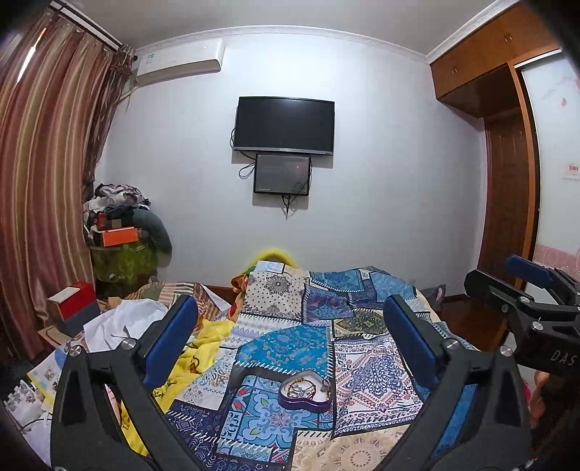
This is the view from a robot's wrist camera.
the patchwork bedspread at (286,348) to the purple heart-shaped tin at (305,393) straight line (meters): 0.17
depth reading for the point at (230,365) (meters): 0.42
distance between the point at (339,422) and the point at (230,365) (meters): 0.27
